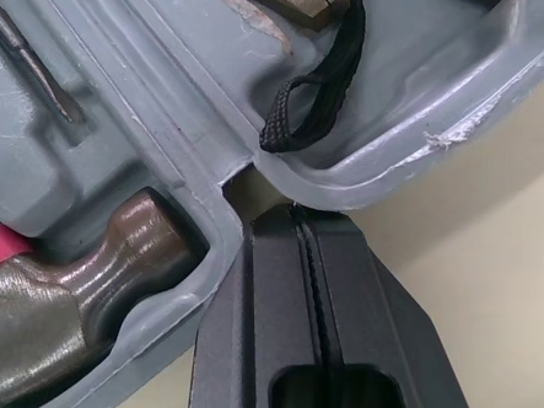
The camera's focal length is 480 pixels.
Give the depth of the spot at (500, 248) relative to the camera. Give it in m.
about 0.103 m
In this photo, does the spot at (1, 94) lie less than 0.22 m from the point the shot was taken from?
yes
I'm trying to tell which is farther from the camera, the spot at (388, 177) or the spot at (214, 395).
the spot at (388, 177)
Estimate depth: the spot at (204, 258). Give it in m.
about 0.089 m
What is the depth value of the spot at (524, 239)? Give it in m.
about 0.103 m
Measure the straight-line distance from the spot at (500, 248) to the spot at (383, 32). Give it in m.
about 0.051 m
